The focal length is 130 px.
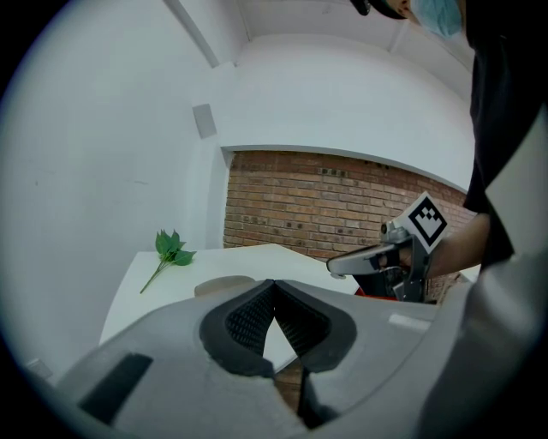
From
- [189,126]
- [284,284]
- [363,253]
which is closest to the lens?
[284,284]

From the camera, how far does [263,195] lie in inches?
36.91

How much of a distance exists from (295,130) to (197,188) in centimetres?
76.1

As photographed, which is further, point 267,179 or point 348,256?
point 267,179

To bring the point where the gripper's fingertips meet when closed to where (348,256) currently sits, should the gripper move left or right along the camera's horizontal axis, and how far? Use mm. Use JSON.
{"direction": "right", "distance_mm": 99}

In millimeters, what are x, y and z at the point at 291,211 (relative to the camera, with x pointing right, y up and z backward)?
(122, 46, -908)

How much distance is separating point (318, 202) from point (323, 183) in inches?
5.51

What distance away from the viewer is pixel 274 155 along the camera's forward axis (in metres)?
0.92

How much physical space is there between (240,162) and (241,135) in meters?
0.22

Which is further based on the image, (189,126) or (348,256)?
(189,126)

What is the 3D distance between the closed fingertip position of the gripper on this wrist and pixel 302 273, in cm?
44.2

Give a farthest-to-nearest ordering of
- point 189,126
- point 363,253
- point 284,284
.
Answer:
point 189,126
point 363,253
point 284,284

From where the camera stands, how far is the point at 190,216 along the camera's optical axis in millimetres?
800

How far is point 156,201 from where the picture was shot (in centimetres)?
53.9

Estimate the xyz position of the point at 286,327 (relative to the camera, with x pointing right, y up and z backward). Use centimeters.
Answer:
(0.9, -8.4, -8.0)

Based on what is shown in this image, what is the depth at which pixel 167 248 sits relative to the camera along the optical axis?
0.40 meters

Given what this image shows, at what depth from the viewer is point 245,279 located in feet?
1.07

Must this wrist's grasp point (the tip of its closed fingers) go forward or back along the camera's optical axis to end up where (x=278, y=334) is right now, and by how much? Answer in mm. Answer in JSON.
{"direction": "forward", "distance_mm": 97}

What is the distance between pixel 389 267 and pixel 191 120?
1.13 m

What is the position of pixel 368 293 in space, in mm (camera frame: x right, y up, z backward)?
(162, -131, -174)

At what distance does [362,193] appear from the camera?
824 mm

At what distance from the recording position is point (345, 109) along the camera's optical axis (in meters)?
0.68

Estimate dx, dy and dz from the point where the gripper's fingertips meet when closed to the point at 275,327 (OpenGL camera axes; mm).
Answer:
(-6, -180, -117)

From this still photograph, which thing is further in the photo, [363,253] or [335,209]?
[335,209]

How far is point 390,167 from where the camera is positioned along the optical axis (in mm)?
777

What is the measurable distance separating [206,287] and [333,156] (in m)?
1.04

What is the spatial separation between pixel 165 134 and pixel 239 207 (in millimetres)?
683
